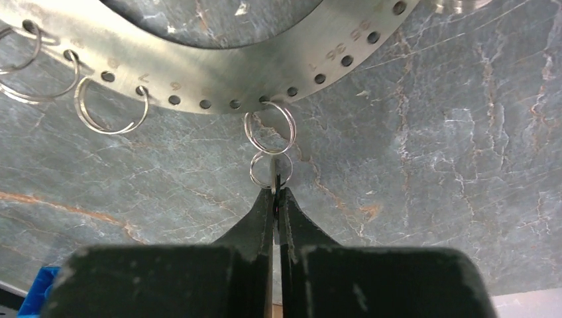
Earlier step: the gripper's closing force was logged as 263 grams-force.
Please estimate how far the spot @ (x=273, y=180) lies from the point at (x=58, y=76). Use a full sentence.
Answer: The point at (x=58, y=76) lies at a distance from the spot @ (x=273, y=180) of about 3.8 inches.
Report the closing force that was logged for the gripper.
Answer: 263 grams-force
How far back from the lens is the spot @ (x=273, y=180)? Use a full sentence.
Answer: The estimated depth of the spot @ (x=273, y=180) from the camera is 5.8 inches.
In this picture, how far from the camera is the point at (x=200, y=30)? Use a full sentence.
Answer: The camera is separated from the point at (x=200, y=30) by 3.7 inches.
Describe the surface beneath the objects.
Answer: It is a grey, stone-look surface with pale and rusty-brown veins running across it.
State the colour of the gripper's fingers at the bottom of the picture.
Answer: The gripper's fingers are black.
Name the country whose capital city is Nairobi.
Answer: Nairobi is the capital of Kenya.
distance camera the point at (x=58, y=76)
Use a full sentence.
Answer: The depth at the point at (x=58, y=76) is 4.0 inches.
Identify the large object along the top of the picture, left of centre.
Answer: It is a curved, flat metal plate with a row of small holes along its outer edge.
